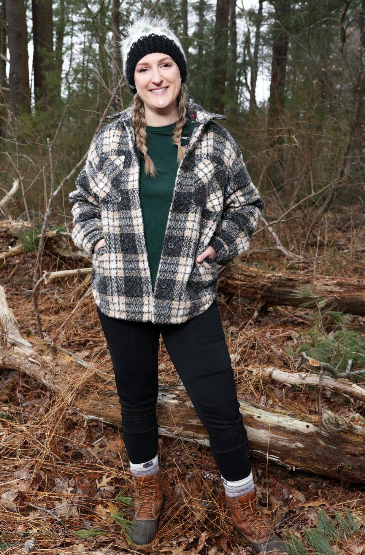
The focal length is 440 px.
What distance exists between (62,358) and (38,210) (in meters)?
3.90

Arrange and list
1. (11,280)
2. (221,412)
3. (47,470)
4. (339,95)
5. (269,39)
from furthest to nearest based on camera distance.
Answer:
(269,39) → (339,95) → (11,280) → (47,470) → (221,412)

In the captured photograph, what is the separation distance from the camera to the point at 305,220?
5992mm

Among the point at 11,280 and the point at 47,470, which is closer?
the point at 47,470

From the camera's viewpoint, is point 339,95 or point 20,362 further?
point 339,95

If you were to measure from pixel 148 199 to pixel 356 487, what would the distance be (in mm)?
1936

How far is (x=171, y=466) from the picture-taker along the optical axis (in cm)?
281

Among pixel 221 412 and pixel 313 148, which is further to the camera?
pixel 313 148

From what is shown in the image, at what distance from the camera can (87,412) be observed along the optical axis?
9.80 ft

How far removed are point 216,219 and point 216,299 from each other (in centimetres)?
40

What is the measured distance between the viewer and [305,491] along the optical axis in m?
2.55

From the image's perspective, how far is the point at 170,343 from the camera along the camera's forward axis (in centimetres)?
224

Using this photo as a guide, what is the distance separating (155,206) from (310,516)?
182 cm

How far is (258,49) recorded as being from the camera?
1245cm

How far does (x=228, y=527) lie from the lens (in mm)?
2391

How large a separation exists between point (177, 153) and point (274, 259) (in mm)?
3633

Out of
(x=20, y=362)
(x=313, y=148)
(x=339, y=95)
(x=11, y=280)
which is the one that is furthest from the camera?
(x=339, y=95)

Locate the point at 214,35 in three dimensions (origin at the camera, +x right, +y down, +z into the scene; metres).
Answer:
(0.82, -6.20, 11.36)

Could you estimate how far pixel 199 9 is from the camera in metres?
13.6

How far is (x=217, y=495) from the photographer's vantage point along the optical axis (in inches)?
103

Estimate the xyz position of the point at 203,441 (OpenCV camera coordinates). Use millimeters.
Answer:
(132, 1012, 2734)

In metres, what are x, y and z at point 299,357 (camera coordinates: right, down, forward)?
(0.89, 0.60, 3.35)

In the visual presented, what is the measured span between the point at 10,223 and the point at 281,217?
323 centimetres
